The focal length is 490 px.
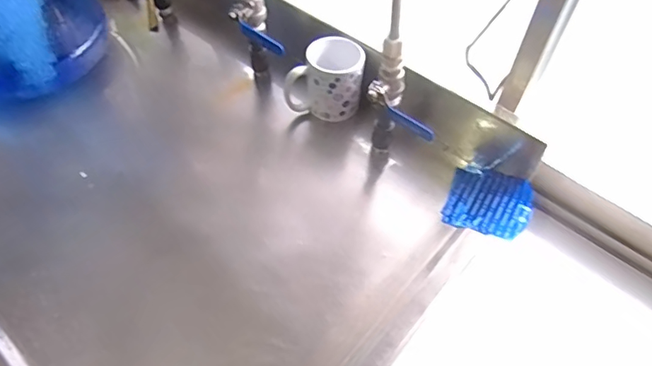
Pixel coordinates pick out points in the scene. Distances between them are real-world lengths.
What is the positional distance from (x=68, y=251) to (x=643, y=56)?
94.6cm

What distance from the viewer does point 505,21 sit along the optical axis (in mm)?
631

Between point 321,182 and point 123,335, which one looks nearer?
point 123,335

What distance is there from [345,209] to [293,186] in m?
0.08

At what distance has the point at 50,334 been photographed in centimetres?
55.4

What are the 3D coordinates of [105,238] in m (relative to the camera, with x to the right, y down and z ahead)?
(-0.280, 0.071, 0.625)

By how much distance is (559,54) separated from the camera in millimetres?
821

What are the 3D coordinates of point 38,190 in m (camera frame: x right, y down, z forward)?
(-0.398, 0.010, 0.680)

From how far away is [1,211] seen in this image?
2.167 feet

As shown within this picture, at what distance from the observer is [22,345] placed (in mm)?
546

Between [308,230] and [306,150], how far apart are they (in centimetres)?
20.3

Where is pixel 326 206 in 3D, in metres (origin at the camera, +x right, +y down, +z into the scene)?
(0.000, 0.032, 0.667)

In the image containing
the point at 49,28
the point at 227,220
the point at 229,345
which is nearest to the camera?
the point at 229,345

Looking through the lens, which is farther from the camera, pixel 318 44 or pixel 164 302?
pixel 318 44

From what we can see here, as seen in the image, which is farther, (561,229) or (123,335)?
(561,229)

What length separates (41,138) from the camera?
2.403 feet

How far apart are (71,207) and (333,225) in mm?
352

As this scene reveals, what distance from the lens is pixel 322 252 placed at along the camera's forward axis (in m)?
0.62

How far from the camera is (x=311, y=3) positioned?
2.446 ft

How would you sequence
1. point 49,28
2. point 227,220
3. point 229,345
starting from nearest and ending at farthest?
1. point 229,345
2. point 227,220
3. point 49,28

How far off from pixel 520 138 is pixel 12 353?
2.161ft

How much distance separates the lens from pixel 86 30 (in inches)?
29.52

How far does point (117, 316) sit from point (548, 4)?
0.60 m
